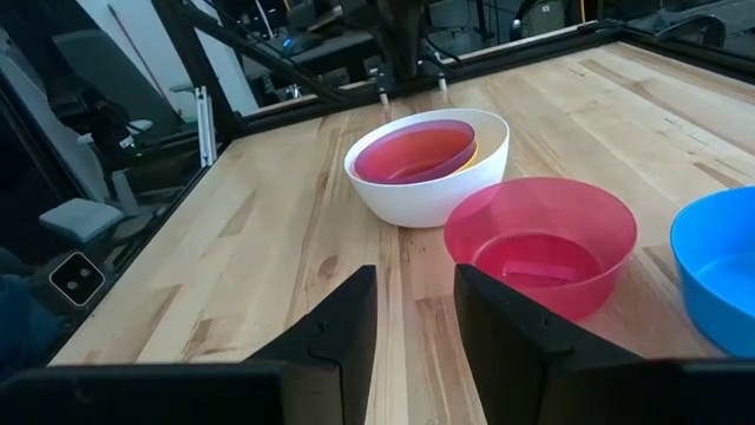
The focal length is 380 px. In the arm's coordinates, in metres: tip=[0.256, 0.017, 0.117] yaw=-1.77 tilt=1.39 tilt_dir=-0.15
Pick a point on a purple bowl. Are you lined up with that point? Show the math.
Purple bowl: pixel (415, 151)
Where the gripper would land if lowered vertically: below the picture
Offset right in the picture: about -0.001 m
Offset up in the picture: about 0.308 m
Picture right, in the arm's axes = (cos(yaw), sin(yaw)) = (cos(-1.77), sin(-1.77)) = (-0.198, -0.980)
Picture up, in the arm's axes = (-sin(yaw), cos(yaw)) = (0.980, -0.198)
Move = offset right * picture right + offset up * picture up = -0.001 * (-0.198, -0.980) + 0.308 * (0.980, -0.198) = (0.302, -0.060) m
New position = tip + move = (0.256, 0.017) + (0.302, -0.060) = (0.558, -0.043) m
Distance to move = sqrt(0.302^2 + (-0.060)^2) = 0.308 m
Lined up (within 0.02 m)? 0.308 >= 0.02, so no
